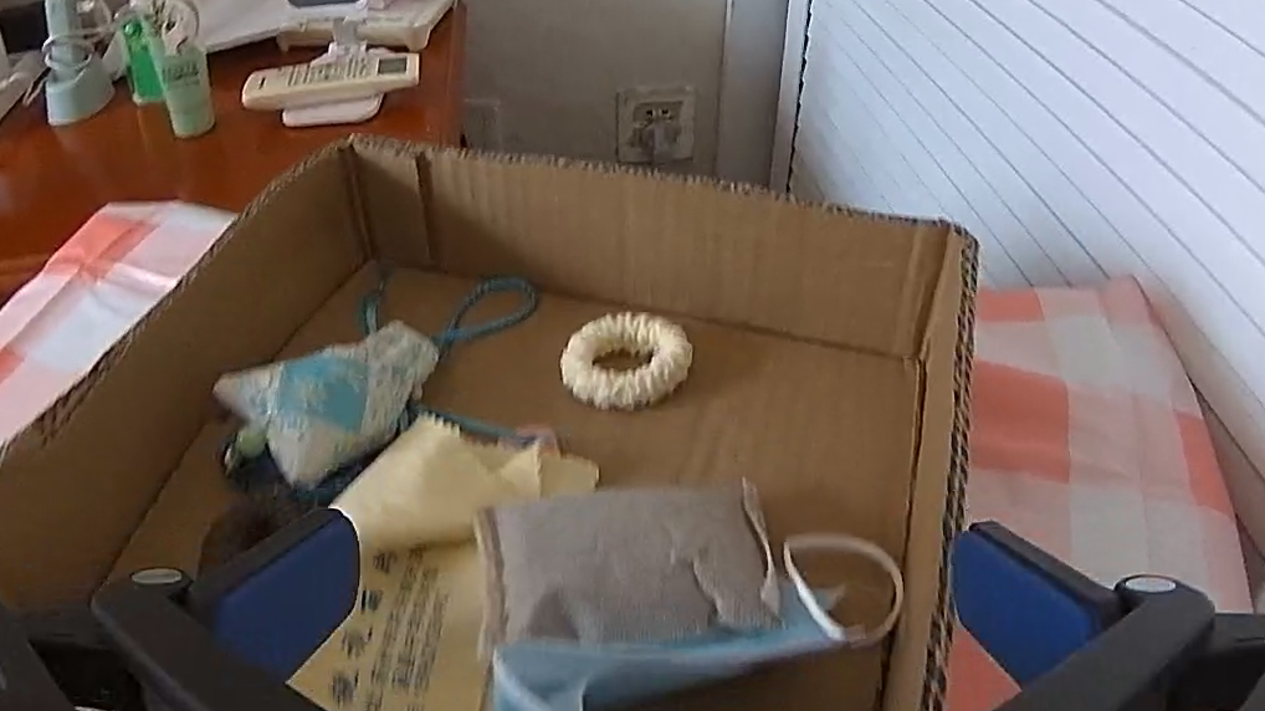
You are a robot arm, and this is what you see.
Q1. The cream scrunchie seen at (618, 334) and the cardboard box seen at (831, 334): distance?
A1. 8.4 centimetres.

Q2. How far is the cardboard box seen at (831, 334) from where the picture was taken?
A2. 35.9 centimetres.

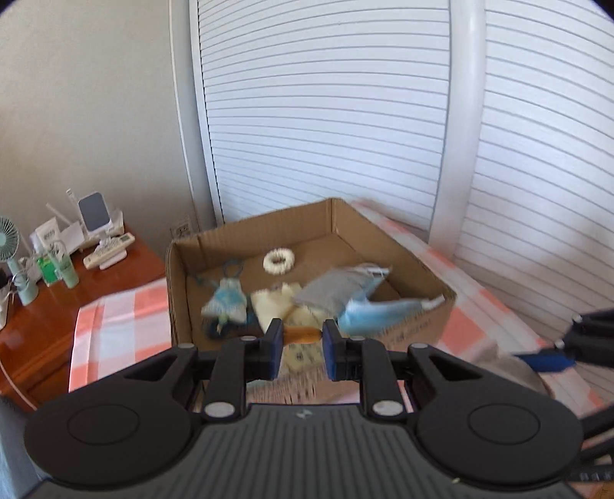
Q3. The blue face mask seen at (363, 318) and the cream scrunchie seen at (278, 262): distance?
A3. 17.8 centimetres.

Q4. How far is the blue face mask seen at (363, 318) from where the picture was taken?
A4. 25.2 centimetres.

